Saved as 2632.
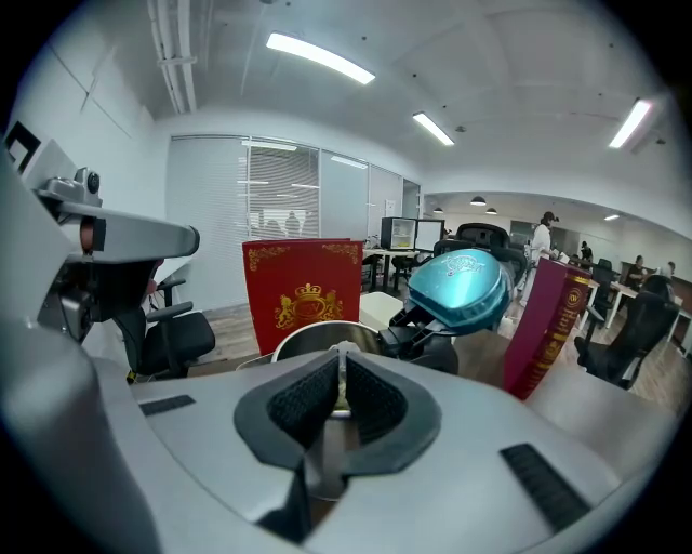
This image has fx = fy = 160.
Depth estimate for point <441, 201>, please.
Around 14.5 feet.
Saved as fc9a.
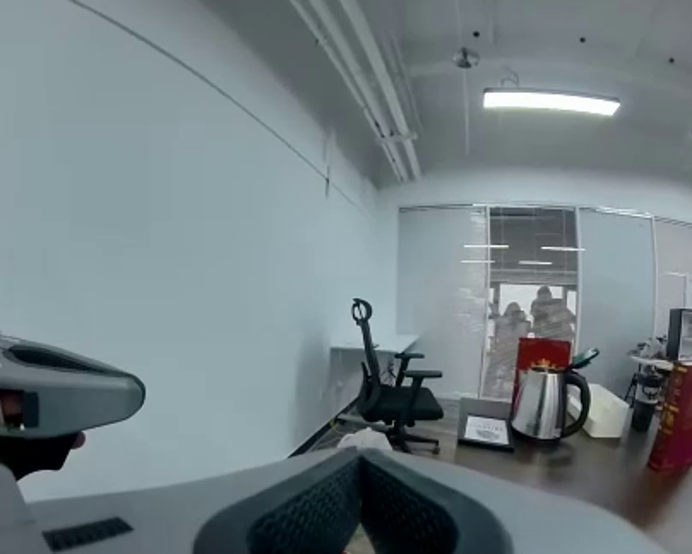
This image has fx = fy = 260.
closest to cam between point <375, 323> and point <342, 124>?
Point <342, 124>.
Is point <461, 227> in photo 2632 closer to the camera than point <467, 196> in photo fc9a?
Yes.
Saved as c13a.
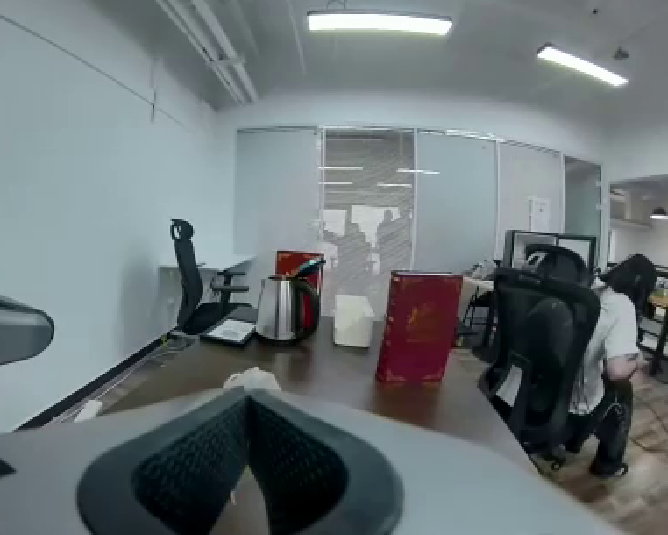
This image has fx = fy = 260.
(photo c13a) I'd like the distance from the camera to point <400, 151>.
Around 10.1 feet.
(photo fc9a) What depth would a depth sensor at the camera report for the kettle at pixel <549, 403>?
Around 1.7 feet.
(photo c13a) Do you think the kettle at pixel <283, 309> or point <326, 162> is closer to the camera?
The kettle at pixel <283, 309>.
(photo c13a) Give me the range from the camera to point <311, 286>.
Around 2.6 feet.
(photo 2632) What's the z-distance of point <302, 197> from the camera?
Around 7.7 feet.
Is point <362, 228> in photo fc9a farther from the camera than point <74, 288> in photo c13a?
Yes.
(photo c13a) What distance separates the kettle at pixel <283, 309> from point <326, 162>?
Around 8.7 feet.
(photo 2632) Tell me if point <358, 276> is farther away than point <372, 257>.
No.
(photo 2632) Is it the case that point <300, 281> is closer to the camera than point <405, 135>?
Yes.
